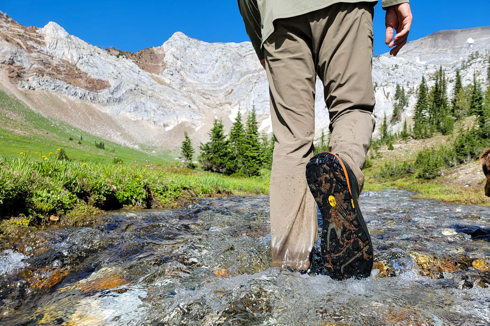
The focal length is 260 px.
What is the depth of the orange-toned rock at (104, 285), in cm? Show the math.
Opposite edges: (80, 289), (125, 278)
Actual span ≈ 29.1 cm
Span in the image = sqrt((125 - 80)^2 + (289 - 278)^2) = 46 px
Depth = focal length * actual span / span in the image = 260 * 29.1 / 46 = 164.5 cm
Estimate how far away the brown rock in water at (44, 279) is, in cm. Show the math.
Opposite edges: (25, 279), (68, 273)
Actual span ≈ 30.3 cm
Span in the image = sqrt((68 - 25)^2 + (279 - 273)^2) = 43 px
Depth = focal length * actual span / span in the image = 260 * 30.3 / 43 = 183.2 cm
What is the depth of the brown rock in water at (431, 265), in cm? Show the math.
Opposite edges: (413, 258), (457, 268)
Actual span ≈ 31.6 cm
Span in the image = sqrt((457 - 413)^2 + (268 - 258)^2) = 45 px
Depth = focal length * actual span / span in the image = 260 * 31.6 / 45 = 182.6 cm
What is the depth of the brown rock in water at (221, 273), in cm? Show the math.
Opposite edges: (213, 273), (227, 273)
Actual span ≈ 9.2 cm
Span in the image = 227 - 213 = 14 px
Depth = focal length * actual span / span in the image = 260 * 9.2 / 14 = 170.9 cm
